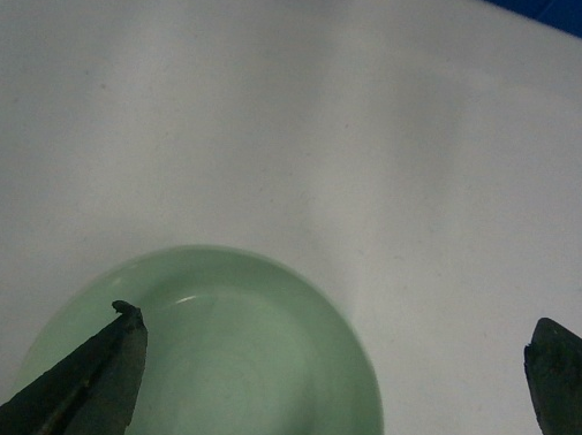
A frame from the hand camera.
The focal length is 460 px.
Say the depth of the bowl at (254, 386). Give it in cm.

18.8 centimetres

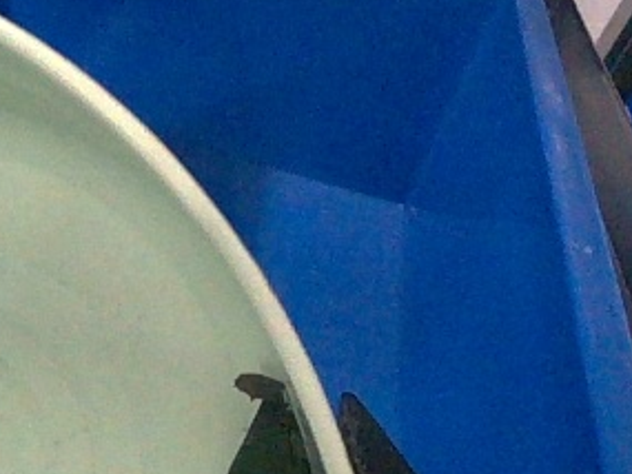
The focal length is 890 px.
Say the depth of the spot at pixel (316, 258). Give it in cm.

54.1 centimetres

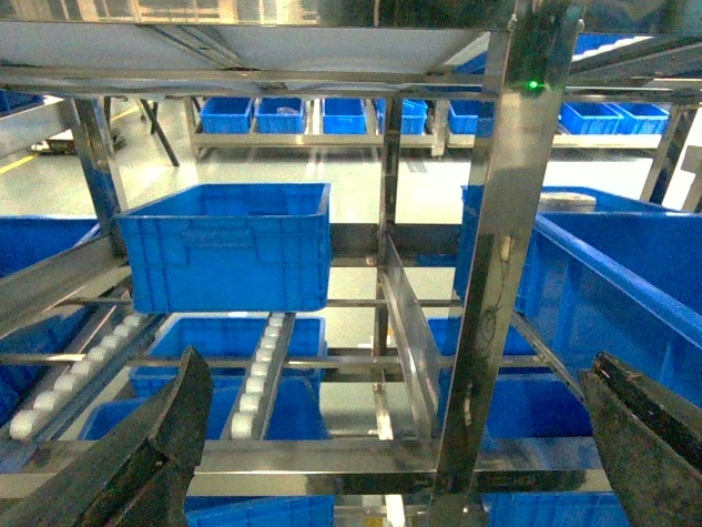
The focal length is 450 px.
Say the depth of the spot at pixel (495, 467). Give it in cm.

42.8 centimetres

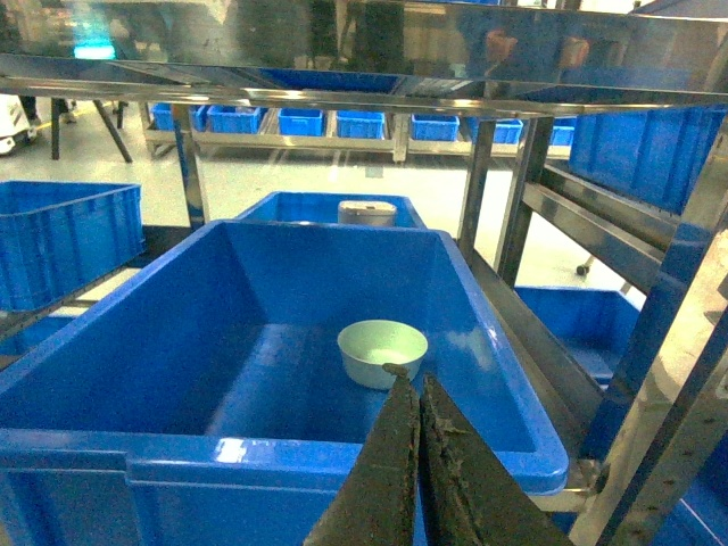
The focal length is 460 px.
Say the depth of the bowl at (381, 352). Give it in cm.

66.1 centimetres

